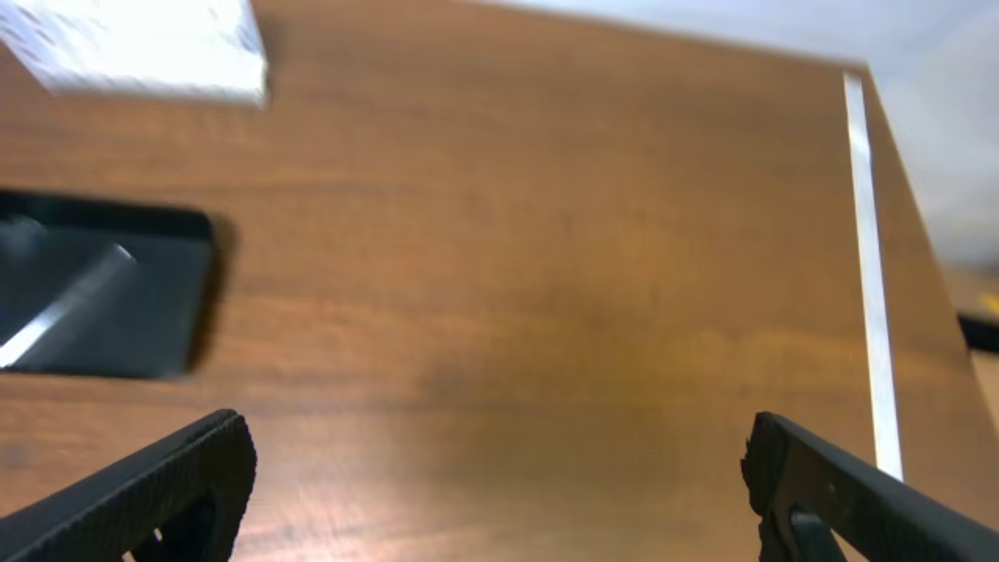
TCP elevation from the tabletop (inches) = 12.0
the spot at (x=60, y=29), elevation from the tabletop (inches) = 2.4
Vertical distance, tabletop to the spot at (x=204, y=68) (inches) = 1.4
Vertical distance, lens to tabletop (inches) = 15.9
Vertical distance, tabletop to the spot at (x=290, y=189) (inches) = 0.0
